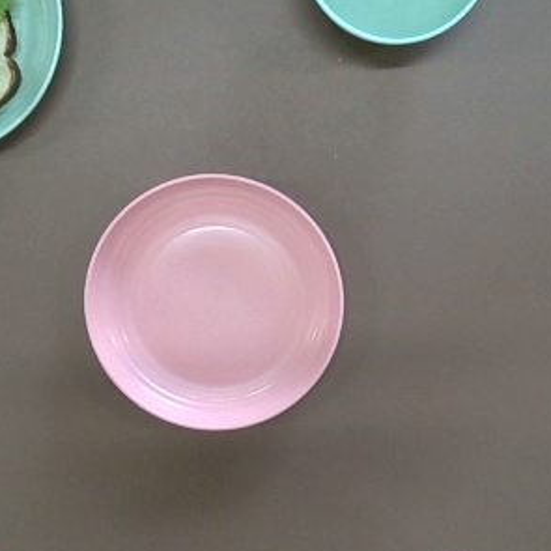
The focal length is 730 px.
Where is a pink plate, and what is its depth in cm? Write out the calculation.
Position in the image: (213, 301)
Endpoints: (84, 302), (344, 302)
Span in pixels = 344 - 84 = 260 px
True span ≈ 19.8 cm
Distance from the camera = focal length * true span / span in pixels = 730 * 19.8 / 260 = 55.6 cm
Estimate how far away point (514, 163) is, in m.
0.560
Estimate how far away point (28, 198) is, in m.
0.566
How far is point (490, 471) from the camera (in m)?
0.594
